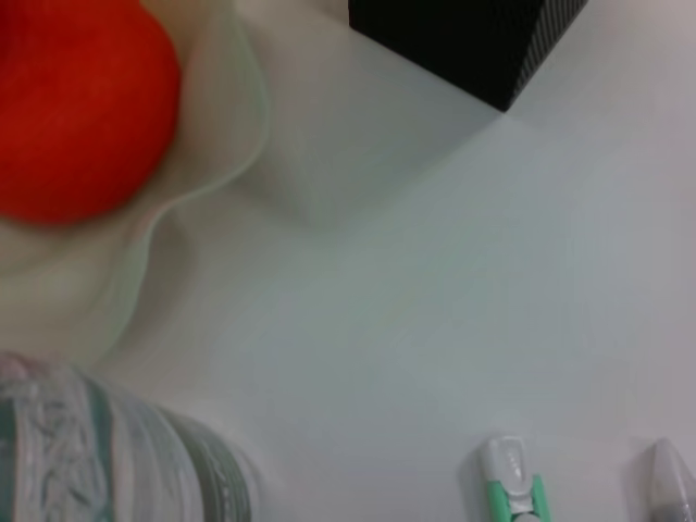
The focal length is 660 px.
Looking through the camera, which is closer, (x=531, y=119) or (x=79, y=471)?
(x=79, y=471)

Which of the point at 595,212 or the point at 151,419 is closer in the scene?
the point at 151,419

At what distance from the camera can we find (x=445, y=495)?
0.653ft

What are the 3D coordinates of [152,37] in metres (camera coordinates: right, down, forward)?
(-0.062, -0.074, 0.219)

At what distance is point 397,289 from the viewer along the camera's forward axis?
0.223 m

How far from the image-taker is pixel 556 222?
22.9cm

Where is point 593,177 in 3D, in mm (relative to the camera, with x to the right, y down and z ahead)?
(88, -30, 234)

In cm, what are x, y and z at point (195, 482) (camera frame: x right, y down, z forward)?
(-2.9, 4.4, 13.3)

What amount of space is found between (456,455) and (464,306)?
0.048 m

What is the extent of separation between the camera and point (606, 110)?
0.797 ft

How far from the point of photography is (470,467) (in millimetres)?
202

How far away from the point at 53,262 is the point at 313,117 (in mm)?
105

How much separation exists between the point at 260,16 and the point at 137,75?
0.251 ft

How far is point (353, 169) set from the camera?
240mm

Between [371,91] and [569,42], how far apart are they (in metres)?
0.077

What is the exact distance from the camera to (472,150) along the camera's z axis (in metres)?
0.240

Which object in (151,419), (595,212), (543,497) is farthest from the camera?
(595,212)

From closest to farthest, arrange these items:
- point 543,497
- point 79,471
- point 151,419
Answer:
point 79,471 < point 151,419 < point 543,497

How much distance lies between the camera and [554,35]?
0.238 m

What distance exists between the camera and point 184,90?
0.223 meters

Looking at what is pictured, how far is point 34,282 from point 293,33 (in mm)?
134

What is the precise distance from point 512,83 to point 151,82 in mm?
120

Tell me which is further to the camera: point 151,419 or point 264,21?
point 264,21
